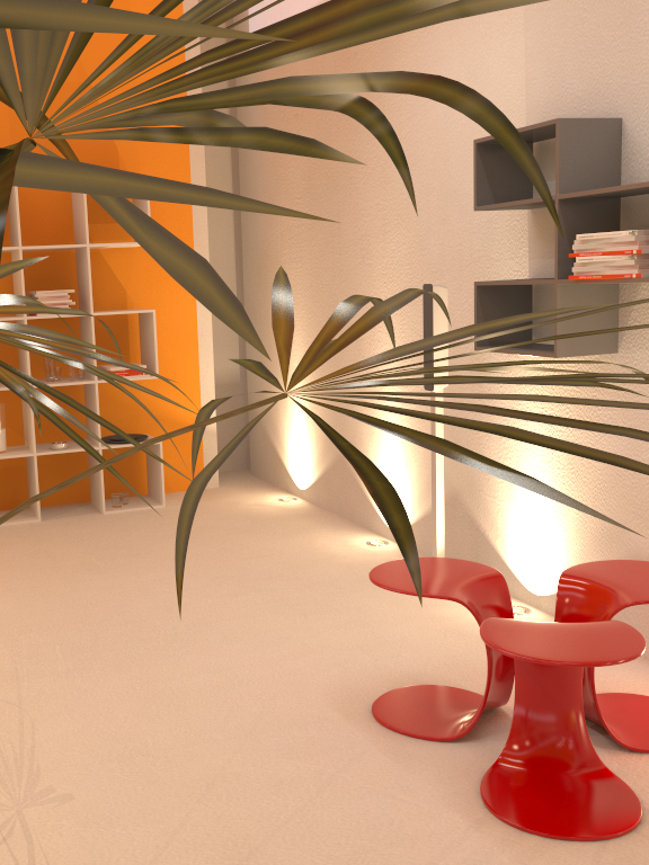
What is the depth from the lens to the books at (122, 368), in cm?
606.9
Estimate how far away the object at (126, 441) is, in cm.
618.8
